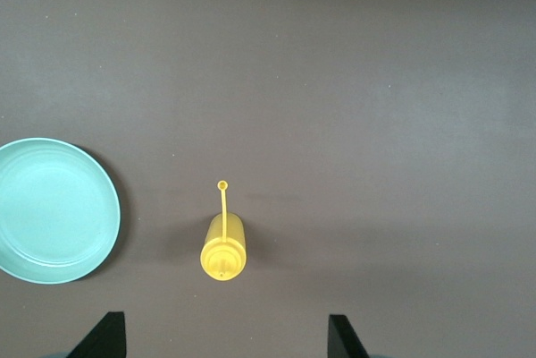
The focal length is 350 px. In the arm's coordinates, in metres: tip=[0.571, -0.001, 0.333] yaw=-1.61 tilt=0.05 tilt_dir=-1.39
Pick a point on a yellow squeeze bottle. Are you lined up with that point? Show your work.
Yellow squeeze bottle: pixel (223, 256)
Where the gripper would land: (232, 222)
Gap right in the image ≈ -0.008 m
Gap up in the image ≈ -0.021 m
Image right, in the arm's axes = (cos(yaw), sin(yaw)) = (cos(-1.61), sin(-1.61)) = (-0.039, -0.999)
Image up, in the arm's axes = (-sin(yaw), cos(yaw)) = (0.999, -0.039)
Move = gap right · image right + gap up · image up = -0.008 · (-0.039, -0.999) + (-0.021) · (0.999, -0.039) = (-0.021, 0.009) m
New position = tip + move = (0.571, -0.001) + (-0.021, 0.009) = (0.550, 0.008) m
Length of the move = √((-0.021)² + 0.009²) = 0.023 m
Lined up (within 0.02 m)? 0.023 ≥ 0.02, so no
